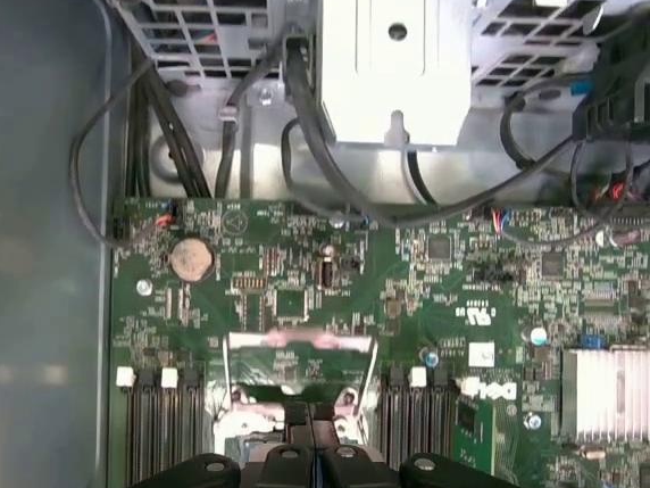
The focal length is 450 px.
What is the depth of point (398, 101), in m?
0.14
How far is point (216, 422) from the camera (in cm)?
21.9
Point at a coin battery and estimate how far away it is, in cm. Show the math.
Location: (192, 258)
Opposite edges: (175, 242), (207, 274)
Apparent span = sqrt((207 - 175)^2 + (274 - 242)^2) = 45 px
Real span ≈ 2.2 cm
Distance from the camera = focal length * real span / apparent span = 450 * 2.2 / 45 = 22.0 cm
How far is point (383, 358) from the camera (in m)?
0.22
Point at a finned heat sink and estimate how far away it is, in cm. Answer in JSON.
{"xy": [605, 393], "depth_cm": 21.6}
